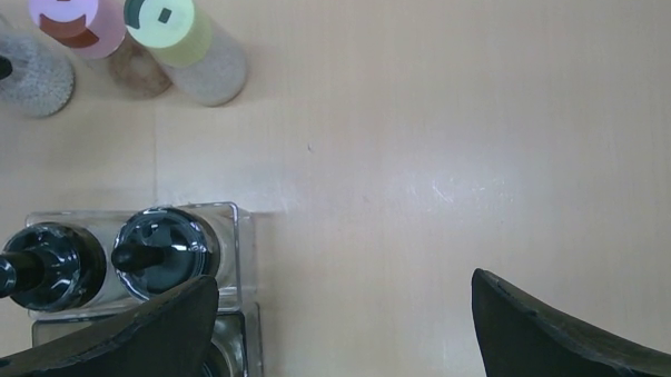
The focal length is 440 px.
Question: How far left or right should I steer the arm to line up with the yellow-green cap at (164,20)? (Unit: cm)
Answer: left by 12.0

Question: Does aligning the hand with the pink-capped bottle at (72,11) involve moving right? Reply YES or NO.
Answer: NO

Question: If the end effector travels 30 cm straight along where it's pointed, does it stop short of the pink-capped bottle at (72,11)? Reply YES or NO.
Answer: NO

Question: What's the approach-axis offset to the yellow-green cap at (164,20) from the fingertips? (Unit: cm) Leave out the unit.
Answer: 20.3

